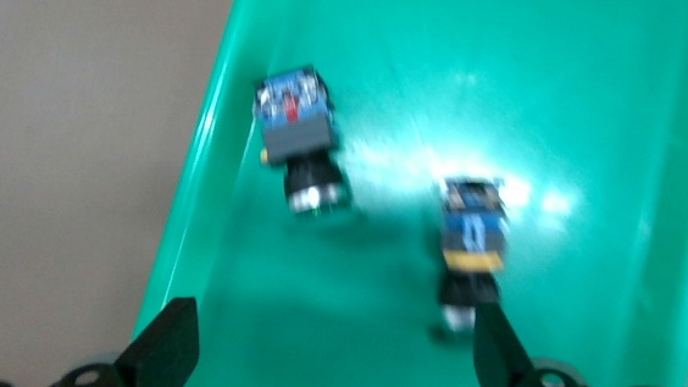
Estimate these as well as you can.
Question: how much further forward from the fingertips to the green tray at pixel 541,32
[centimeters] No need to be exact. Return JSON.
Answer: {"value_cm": 10}

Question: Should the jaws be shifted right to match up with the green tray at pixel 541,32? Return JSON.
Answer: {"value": true}

